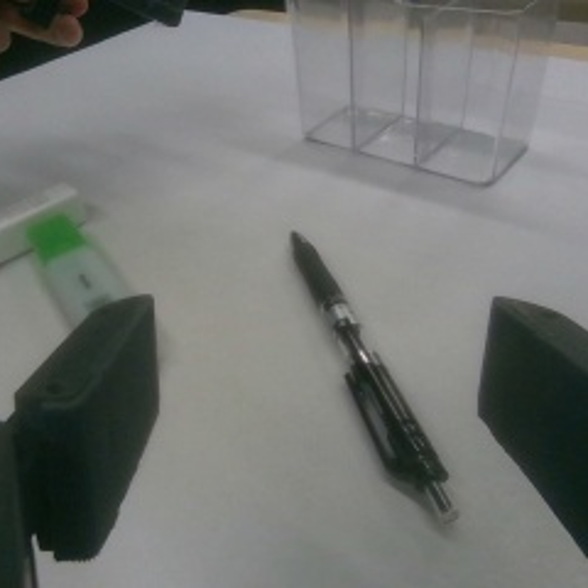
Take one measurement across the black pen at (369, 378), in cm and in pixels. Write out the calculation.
Actual size ≈ 1.4 cm
Edge pixels: (350, 389), (386, 369)
Size in the image = √((386 − 350)² + (389 − 369)²) = 41 px
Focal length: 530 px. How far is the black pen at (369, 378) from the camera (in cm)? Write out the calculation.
Distance = focal length × actual size ÷ size in the image = 530 × 1.4 ÷ 41 = 18.1 cm
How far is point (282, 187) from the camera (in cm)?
30.6
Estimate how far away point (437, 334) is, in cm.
20.9
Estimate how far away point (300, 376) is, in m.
0.20
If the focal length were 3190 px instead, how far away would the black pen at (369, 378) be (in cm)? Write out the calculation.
Distance = focal length × actual size ÷ size in the image = 3190 × 1.4 ÷ 41 = 108.9 cm
